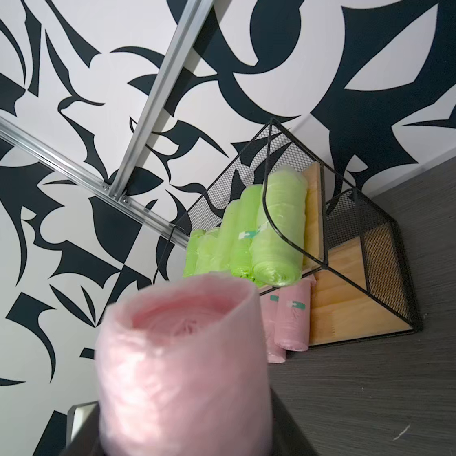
1. Is the gripper's horizontal pixel coordinate larger or smaller than the pink roll at (293, 315)'s, when x is measured from the left edge of the camera image?
Smaller.
2. Which of the green-labelled roll at (277, 261) or the pink roll at (293, 315) could a straight wire from the camera reach using the shorter length?
The green-labelled roll.
